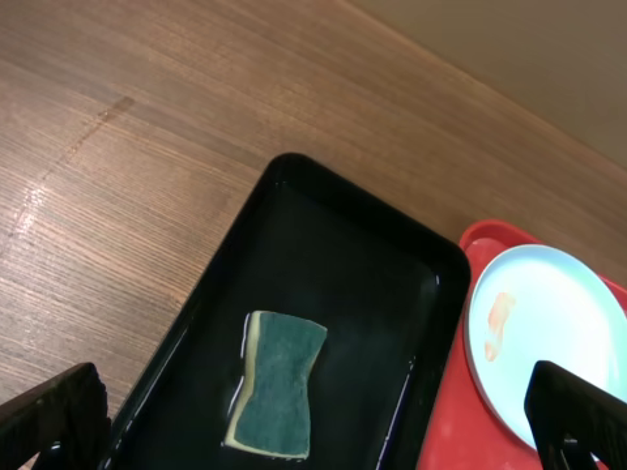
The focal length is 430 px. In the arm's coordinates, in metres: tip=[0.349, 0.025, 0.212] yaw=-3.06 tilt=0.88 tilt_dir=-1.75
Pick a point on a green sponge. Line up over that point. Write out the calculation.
Green sponge: at (273, 383)
Spot straight below the gripper: (220, 397)
Error right in the image ≈ 0.032 m
Error up in the image ≈ 0.009 m
Image right, in the arm's axes = (cos(yaw), sin(yaw)) = (cos(-3.06), sin(-3.06)) = (-0.997, -0.082)
Image up, in the arm's axes = (-sin(yaw), cos(yaw)) = (0.082, -0.997)
Move = error right × image right + error up × image up = 0.032 × (-0.997, -0.082) + 0.009 × (0.082, -0.997) = (-0.031, -0.012) m
Target = tip + move = (0.349, 0.025) + (-0.031, -0.012) = (0.318, 0.013) m
Length of the move = √((-0.031)² + (-0.012)²) = 0.033 m
Lined up to begin with (within 0.02 m)? 0.033 ≥ 0.02, so no
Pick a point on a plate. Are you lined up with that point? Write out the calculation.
Plate: at (546, 315)
Spot straight below the gripper: (220, 397)
Error right in the image ≈ 0.296 m
Error up in the image ≈ 0.075 m
Image right, in the arm's axes = (cos(yaw), sin(yaw)) = (cos(-3.06), sin(-3.06)) = (-0.997, -0.082)
Image up, in the arm's axes = (-sin(yaw), cos(yaw)) = (0.082, -0.997)
Move = error right × image right + error up × image up = 0.296 × (-0.997, -0.082) + 0.075 × (0.082, -0.997) = (-0.289, -0.099) m
Target = tip + move = (0.349, 0.025) + (-0.289, -0.099) = (0.060, -0.074) m
Length of the move = √((-0.289)² + (-0.099)²) = 0.305 m
Lined up (within 0.02 m)? 0.305 ≥ 0.02, so no
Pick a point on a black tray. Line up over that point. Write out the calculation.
Black tray: at (325, 259)
Spot straight below the gripper: (220, 397)
Error right in the image ≈ 0.076 m
Error up in the image ≈ 0.109 m
Image right, in the arm's axes = (cos(yaw), sin(yaw)) = (cos(-3.06), sin(-3.06)) = (-0.997, -0.082)
Image up, in the arm's axes = (-sin(yaw), cos(yaw)) = (0.082, -0.997)
Move = error right × image right + error up × image up = 0.076 × (-0.997, -0.082) + 0.109 × (0.082, -0.997) = (-0.067, -0.115) m
Target = tip + move = (0.349, 0.025) + (-0.067, -0.115) = (0.282, -0.090) m
Length of the move = √((-0.067)² + (-0.115)²) = 0.133 m
Lined up to begin with (within 0.02 m)? 0.133 ≥ 0.02, so no
